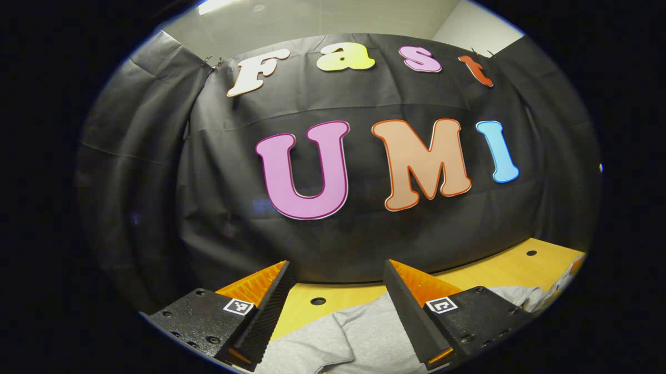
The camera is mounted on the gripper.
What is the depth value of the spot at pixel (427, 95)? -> 50.2cm.
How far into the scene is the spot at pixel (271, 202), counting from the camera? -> 55.8cm or so.
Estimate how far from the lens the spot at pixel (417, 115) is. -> It's roughly 50.4cm from the lens.
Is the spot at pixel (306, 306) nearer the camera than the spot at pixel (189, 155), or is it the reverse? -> It's the spot at pixel (306, 306).
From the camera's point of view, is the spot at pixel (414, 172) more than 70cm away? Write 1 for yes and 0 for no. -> 0
